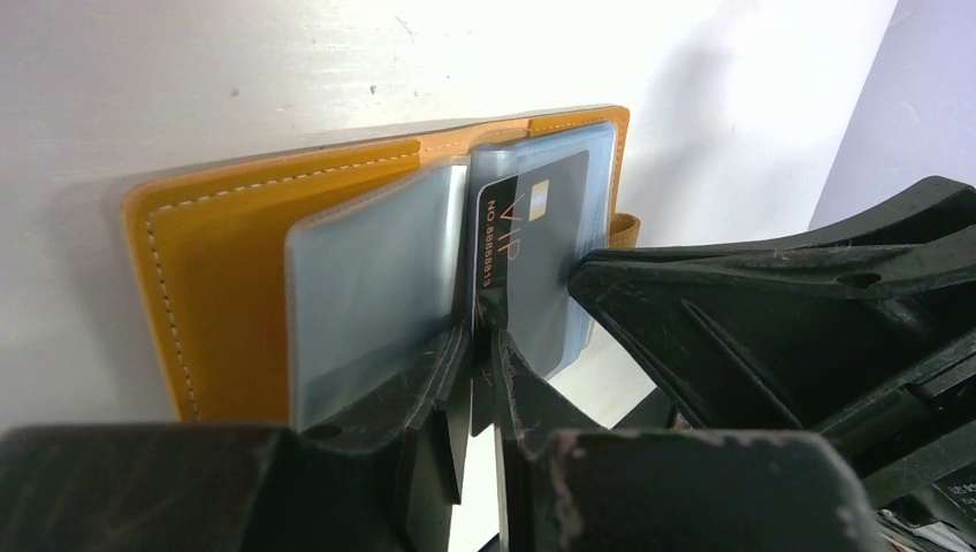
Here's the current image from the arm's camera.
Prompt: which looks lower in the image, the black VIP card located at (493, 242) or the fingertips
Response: the fingertips

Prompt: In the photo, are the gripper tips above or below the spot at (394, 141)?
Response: below

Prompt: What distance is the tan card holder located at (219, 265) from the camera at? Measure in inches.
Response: 3.5in

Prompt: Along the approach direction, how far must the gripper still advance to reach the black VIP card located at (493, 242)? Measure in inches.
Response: 0.4in

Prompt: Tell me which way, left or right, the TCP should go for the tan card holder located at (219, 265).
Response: left

